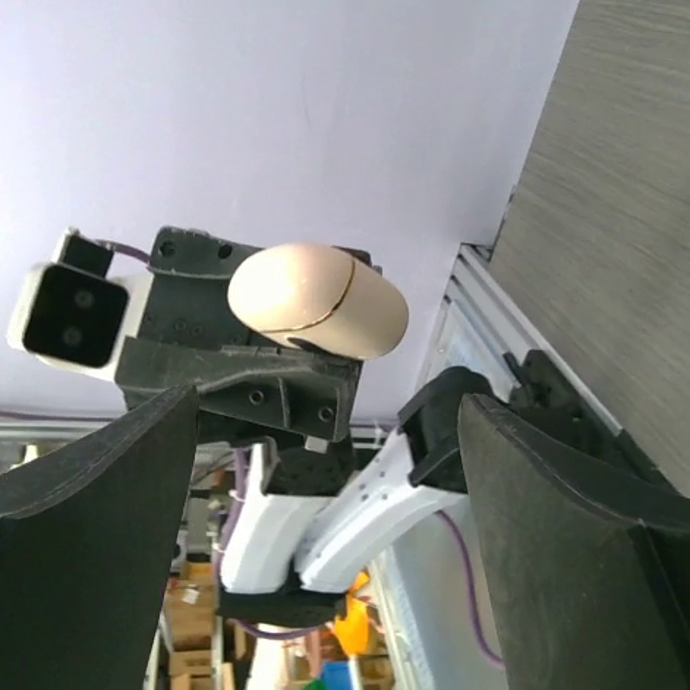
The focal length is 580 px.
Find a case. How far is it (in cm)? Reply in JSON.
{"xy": [317, 298], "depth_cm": 14.5}
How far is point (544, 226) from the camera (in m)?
0.542
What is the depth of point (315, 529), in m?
0.507
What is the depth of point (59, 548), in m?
0.078
